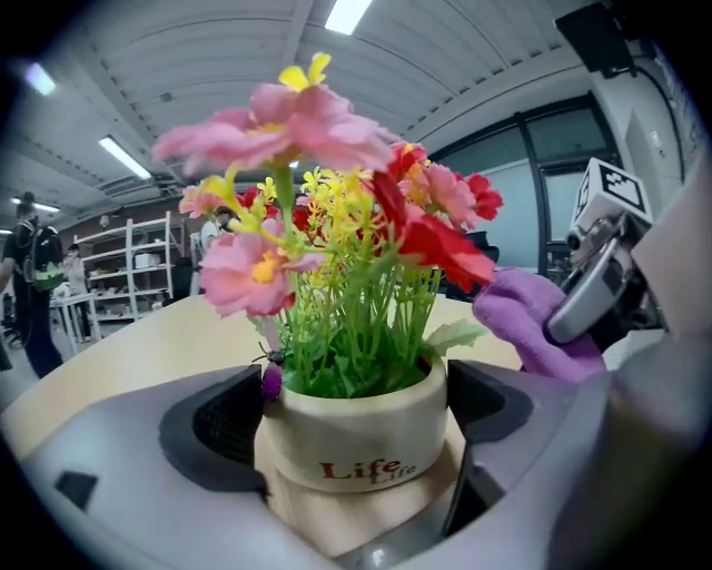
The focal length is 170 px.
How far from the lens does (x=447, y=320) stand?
0.410 meters

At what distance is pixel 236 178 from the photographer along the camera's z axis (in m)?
3.125

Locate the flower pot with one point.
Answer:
(357, 440)

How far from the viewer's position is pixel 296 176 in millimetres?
3500

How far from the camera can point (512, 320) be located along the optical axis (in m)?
0.104
